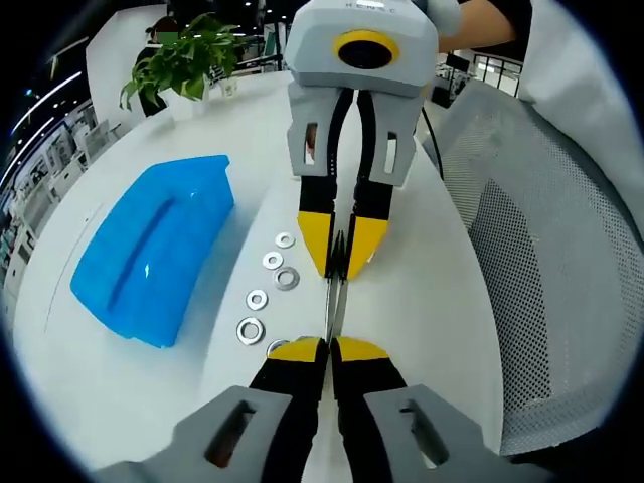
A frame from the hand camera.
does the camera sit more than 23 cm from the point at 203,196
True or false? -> false
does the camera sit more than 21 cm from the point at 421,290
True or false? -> false
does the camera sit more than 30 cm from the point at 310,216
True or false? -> false
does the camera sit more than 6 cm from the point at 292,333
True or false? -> true
